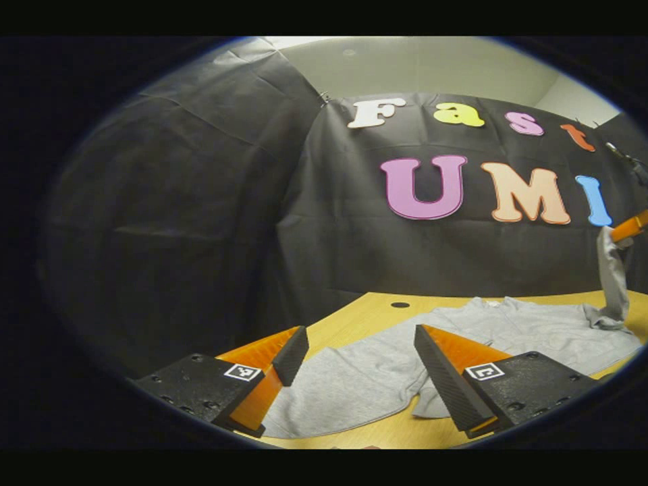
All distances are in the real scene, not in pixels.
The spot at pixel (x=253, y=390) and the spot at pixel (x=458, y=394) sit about 8.0 centimeters from each other.
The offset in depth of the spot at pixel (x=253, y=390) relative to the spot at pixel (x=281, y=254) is -79.2 centimeters.
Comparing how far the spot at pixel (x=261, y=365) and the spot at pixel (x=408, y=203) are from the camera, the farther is the spot at pixel (x=408, y=203).
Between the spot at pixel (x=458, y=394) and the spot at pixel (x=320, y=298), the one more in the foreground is the spot at pixel (x=458, y=394).
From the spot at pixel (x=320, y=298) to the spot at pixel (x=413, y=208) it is 50.6 centimeters.
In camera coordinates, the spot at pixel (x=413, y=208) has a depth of 65.9 centimeters.
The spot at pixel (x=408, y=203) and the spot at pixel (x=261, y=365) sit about 69.3 centimeters from each other.
